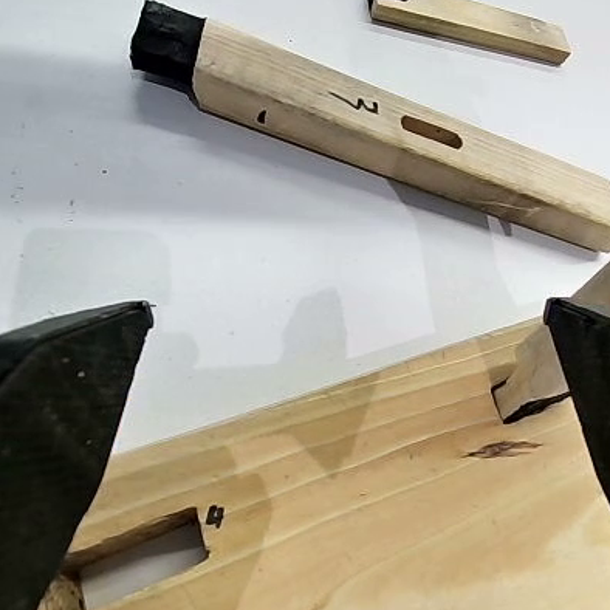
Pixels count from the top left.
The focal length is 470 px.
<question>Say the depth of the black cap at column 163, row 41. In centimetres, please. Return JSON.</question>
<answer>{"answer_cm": 19.8}</answer>
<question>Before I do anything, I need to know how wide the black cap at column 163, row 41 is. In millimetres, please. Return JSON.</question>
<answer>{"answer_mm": 27}</answer>
